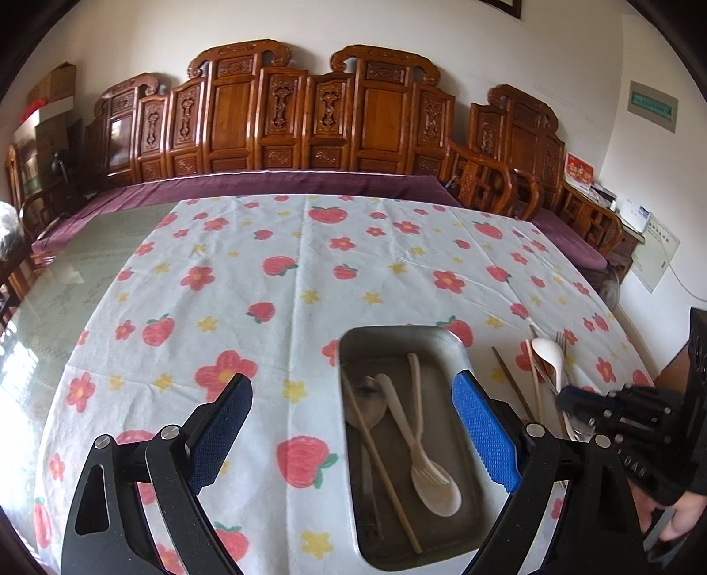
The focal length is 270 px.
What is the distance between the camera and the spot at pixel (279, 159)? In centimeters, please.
109.7 cm

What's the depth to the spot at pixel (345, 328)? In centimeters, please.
32.0 cm

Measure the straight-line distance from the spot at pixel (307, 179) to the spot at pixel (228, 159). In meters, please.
0.454 m

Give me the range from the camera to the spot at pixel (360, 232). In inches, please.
19.4 in

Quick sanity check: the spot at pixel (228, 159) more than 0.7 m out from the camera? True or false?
True

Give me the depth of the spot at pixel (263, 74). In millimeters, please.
863 mm

